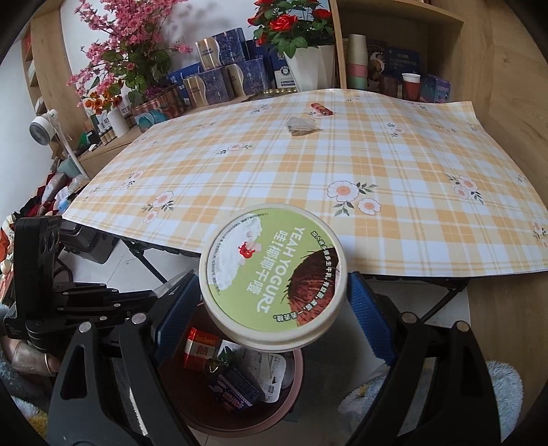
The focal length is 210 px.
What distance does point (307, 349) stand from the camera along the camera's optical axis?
545mm

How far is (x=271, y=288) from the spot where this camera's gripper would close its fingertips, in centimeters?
2.8

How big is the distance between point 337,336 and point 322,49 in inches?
34.18

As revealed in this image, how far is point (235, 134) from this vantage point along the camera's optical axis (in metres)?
0.428

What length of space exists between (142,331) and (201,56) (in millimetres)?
1025

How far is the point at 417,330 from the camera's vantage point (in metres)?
0.061

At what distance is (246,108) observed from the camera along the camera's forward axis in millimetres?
566

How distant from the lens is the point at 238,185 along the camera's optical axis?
288mm

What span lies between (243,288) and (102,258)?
1.269m

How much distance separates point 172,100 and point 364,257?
3.322 ft

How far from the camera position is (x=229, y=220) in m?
0.125

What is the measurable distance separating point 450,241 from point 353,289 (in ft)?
0.523

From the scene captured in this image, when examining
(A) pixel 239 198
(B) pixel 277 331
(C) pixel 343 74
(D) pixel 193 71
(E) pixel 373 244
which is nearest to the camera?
(B) pixel 277 331

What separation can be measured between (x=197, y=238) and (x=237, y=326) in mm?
164

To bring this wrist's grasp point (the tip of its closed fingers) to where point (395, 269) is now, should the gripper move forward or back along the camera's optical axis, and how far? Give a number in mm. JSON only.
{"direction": "forward", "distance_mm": 36}

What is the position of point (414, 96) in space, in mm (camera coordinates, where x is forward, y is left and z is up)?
(487, -459, 404)

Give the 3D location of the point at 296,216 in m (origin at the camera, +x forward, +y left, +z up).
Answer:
(0.127, -0.013, 0.002)

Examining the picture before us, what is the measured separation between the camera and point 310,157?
1.011ft

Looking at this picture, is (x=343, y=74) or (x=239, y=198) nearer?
(x=239, y=198)

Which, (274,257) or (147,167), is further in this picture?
(147,167)

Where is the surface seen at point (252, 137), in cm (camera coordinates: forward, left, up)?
(39.7, 4.3, 16.4)

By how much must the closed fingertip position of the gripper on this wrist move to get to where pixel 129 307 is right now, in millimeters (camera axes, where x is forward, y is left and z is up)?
(27, 142, -48)

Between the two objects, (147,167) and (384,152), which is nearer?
(384,152)

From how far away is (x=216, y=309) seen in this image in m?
0.094

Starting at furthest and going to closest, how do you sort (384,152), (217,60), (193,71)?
(193,71)
(217,60)
(384,152)

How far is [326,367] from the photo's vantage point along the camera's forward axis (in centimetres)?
49.7

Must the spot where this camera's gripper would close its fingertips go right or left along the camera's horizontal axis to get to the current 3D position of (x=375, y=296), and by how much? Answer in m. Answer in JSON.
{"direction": "right", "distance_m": 0.047}
